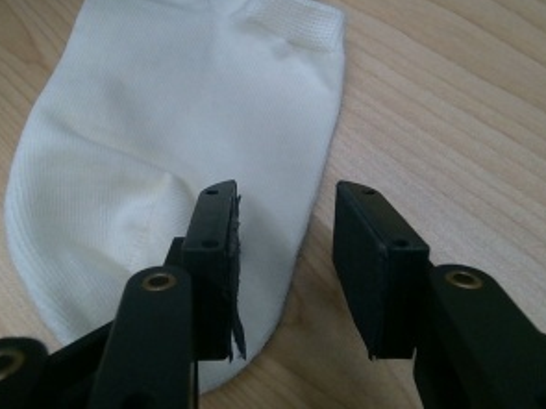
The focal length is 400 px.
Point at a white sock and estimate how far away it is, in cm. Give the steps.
Position in the image: (189, 100)
Opposite edges: (21, 142), (322, 163)
Span in the image = sqrt((322 - 21)^2 + (163 - 142)^2) = 302 px
True span ≈ 9.1 cm
Depth = focal length * true span / span in the image = 400 * 9.1 / 302 = 12.1 cm
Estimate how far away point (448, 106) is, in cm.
12.8
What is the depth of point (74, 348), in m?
0.06
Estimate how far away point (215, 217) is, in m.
0.08
